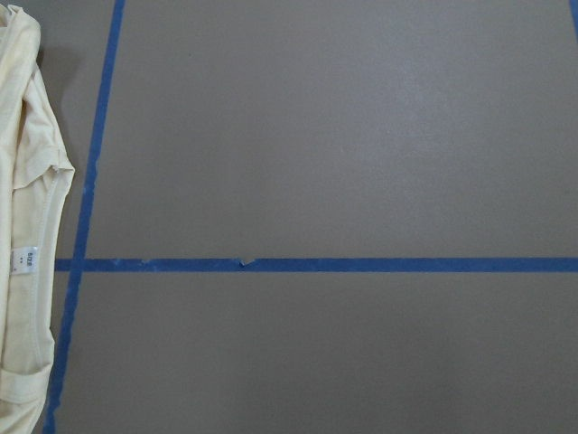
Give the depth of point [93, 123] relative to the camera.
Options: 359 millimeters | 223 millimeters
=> 359 millimeters
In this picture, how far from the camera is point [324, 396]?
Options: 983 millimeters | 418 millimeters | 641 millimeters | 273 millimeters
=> 273 millimeters
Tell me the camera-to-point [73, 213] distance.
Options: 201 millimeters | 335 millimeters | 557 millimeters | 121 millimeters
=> 335 millimeters
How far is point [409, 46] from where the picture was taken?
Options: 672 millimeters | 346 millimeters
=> 346 millimeters
